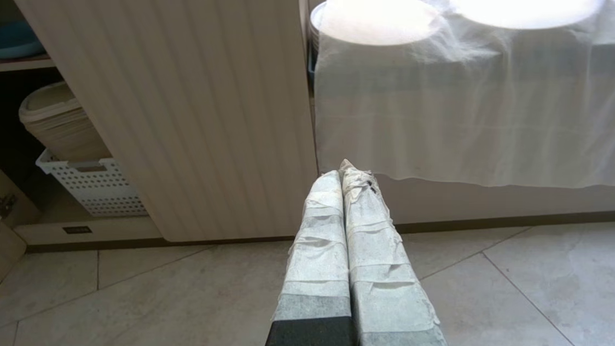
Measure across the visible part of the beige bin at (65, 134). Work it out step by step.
Actual span ≈ 17.9 cm
Endpoints: (36, 90), (82, 160)
Apparent span = √((82 - 36)² + (160 - 90)²) = 84 px
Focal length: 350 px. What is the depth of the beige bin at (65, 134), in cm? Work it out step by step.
Distance from the camera = focal length · actual span / apparent span = 350 · 17.9 / 84 = 74.6 cm
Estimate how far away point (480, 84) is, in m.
0.597
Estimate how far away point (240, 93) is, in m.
0.605
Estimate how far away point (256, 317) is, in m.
0.779
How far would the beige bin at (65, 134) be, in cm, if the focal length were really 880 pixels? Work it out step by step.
Distance from the camera = focal length · actual span / apparent span = 880 · 17.9 / 84 = 187.5 cm
